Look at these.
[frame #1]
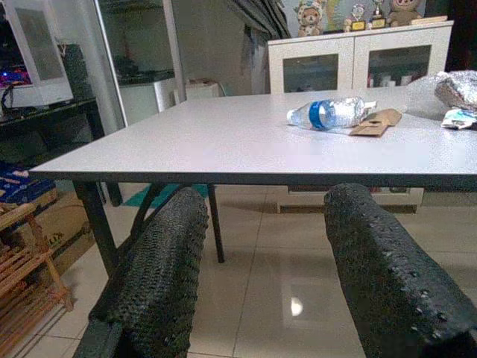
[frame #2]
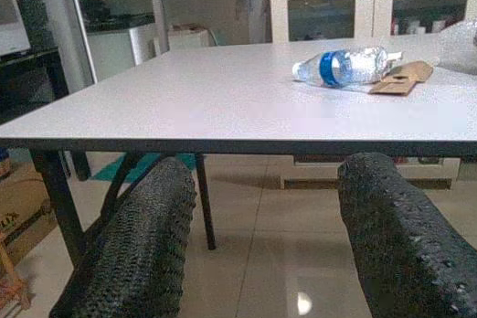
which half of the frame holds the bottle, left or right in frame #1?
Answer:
Right
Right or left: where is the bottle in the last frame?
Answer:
Right
